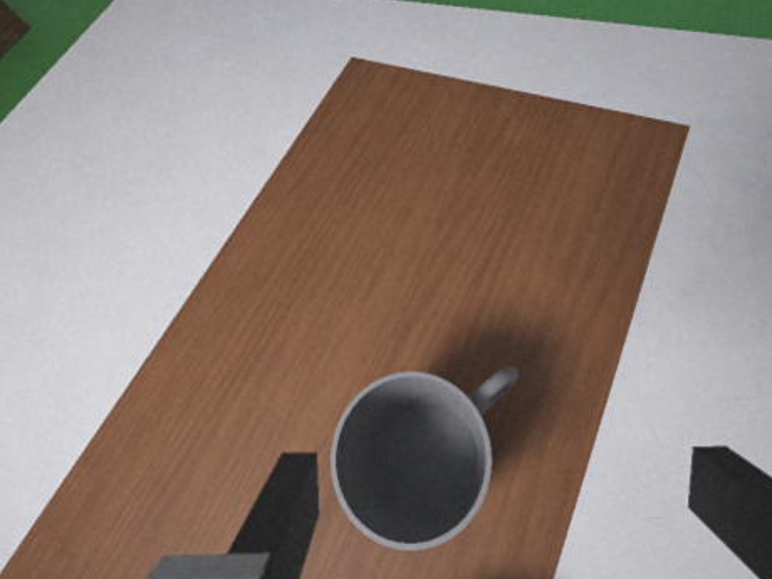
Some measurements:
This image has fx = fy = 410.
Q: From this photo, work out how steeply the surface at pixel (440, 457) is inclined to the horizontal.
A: Around 0°
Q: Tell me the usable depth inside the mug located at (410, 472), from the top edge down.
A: Around 3.7 inches
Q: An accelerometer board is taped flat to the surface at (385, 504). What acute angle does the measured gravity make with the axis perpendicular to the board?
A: Around 84°
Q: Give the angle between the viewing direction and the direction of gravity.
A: Around 25°
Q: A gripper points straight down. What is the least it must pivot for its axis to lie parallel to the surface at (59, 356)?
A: Around 90°
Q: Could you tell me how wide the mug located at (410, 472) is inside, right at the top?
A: Around 3.6 inches
